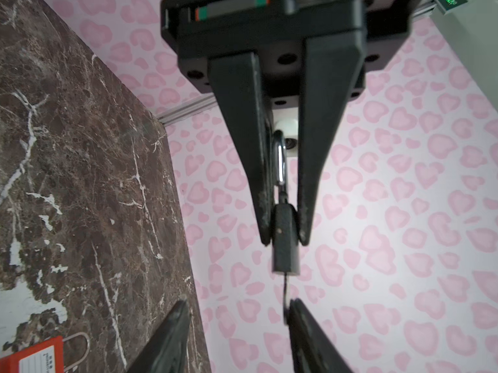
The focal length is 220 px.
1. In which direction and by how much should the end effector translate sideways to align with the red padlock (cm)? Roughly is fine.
18 cm to the left, approximately.
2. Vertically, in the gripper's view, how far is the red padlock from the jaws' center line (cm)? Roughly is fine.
The red padlock is 14 cm down.
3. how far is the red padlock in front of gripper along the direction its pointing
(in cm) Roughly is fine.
The red padlock is 5 cm ahead.
